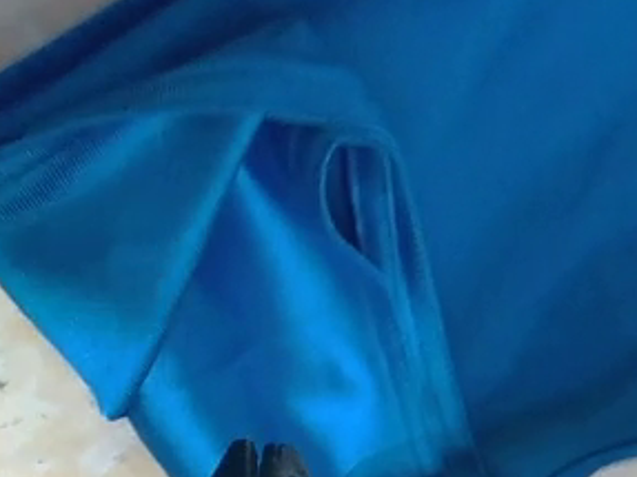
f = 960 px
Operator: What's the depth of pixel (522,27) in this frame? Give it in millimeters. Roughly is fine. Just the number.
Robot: 216
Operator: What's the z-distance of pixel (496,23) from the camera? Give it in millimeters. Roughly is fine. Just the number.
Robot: 210
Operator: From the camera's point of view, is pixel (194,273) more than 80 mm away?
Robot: yes
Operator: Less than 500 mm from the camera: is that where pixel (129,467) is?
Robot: yes
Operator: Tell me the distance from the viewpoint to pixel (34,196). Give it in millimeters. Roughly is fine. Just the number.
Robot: 151
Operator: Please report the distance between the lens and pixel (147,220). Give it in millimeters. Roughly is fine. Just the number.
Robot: 163
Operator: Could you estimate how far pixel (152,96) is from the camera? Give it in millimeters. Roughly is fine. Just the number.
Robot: 152
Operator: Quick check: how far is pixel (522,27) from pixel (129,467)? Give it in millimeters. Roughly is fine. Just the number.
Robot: 131
